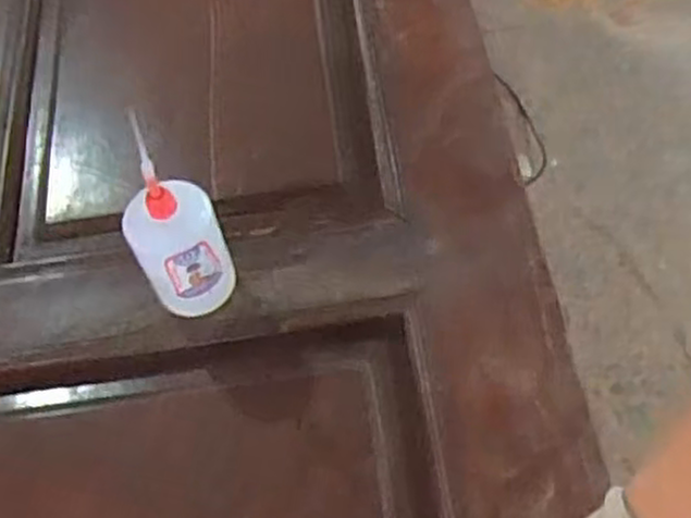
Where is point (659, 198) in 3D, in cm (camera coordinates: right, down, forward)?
(54.5, -10.5, 147.0)

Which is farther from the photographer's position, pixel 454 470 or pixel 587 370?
pixel 587 370

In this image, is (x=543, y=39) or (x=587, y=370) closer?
(x=587, y=370)

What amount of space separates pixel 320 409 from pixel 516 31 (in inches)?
53.94

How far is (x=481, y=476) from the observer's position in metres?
0.51

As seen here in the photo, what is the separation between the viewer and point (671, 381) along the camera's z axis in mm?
1312

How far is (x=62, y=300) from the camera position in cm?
59.4

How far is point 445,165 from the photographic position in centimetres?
62.4

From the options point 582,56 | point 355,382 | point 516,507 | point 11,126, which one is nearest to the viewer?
point 516,507

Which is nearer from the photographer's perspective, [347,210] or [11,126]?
[347,210]

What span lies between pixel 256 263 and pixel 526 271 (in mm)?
184

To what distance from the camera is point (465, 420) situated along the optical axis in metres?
0.52

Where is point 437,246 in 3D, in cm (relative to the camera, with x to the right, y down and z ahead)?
(6.4, -0.9, 58.9)

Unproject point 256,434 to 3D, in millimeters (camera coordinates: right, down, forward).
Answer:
(-56, 110, 531)

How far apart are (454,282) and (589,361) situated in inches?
33.16

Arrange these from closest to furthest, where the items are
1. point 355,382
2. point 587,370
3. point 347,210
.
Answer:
point 355,382, point 347,210, point 587,370

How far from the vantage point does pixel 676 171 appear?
4.958ft

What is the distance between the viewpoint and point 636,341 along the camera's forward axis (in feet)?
4.45

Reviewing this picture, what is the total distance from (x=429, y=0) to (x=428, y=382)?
13.72 inches

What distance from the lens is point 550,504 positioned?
19.14 inches

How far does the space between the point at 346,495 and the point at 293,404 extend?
0.07 m

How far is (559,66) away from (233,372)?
1318 mm

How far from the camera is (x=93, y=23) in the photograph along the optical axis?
0.74 m
